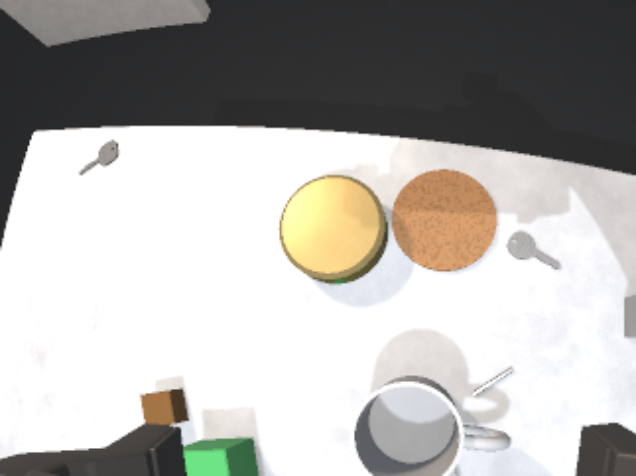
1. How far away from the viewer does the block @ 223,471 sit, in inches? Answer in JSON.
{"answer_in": 12.3}
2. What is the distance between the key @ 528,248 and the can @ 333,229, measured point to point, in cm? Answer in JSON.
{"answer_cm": 15.8}
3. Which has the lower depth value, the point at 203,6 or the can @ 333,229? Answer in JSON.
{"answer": "can @ 333,229"}
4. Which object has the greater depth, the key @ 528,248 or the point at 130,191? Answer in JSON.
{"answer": "point at 130,191"}
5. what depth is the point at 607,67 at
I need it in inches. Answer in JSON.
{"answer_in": 43.2}
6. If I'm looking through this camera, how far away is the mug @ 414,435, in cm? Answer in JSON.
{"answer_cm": 33.8}
